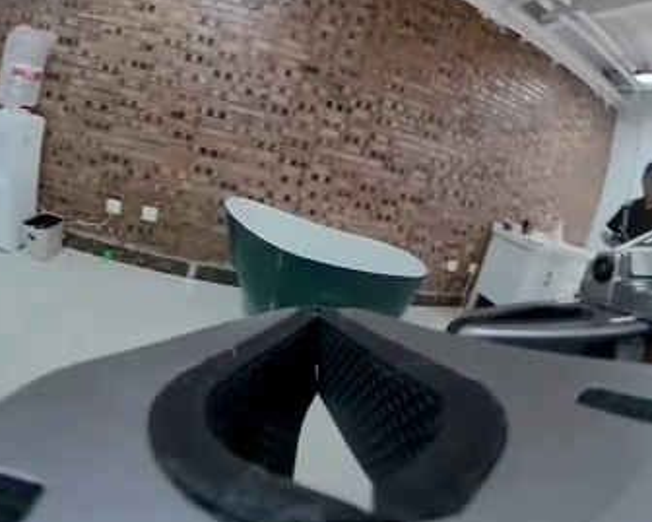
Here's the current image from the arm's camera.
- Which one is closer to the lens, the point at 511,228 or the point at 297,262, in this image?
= point at 297,262
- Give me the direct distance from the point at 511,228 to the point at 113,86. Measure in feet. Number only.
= 10.6
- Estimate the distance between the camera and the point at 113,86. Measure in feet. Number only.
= 4.1
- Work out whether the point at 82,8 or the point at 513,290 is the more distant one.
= point at 513,290
